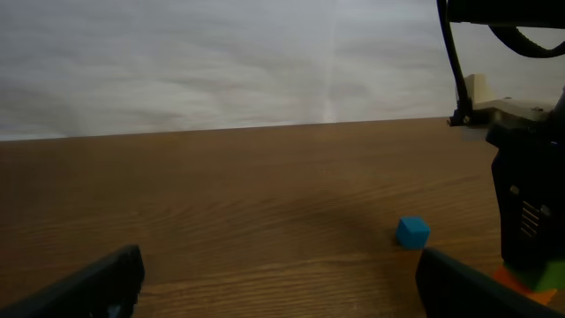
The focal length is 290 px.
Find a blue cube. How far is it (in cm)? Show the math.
Location: (411, 232)
Endpoints: (413, 216), (413, 248)
Apparent size = 248 − 216 = 32 px
True size ≈ 3.9 cm
Depth = focal length × true size / apparent size = 290 × 3.9 / 32 = 35.3 cm
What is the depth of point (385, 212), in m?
0.40
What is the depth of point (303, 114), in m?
0.66
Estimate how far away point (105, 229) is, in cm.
35.9
